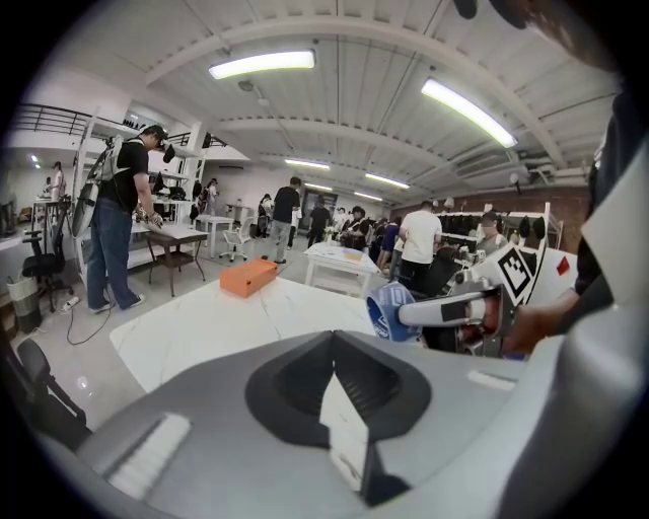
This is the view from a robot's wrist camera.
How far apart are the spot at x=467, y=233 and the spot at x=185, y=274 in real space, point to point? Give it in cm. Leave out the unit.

454.6

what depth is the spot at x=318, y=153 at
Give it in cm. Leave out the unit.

374.5

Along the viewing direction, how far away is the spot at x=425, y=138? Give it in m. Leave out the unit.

1.949

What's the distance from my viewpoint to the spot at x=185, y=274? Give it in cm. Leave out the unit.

171.2

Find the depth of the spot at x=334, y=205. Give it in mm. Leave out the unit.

4961

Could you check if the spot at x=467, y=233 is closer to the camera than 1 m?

Nope

